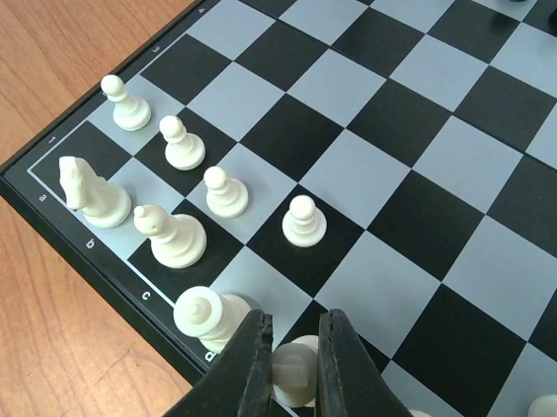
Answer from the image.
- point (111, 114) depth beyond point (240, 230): 1 inch
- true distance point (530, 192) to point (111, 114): 7 inches
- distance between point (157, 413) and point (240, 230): 3 inches
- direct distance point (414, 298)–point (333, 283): 1 inch
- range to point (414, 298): 5 inches
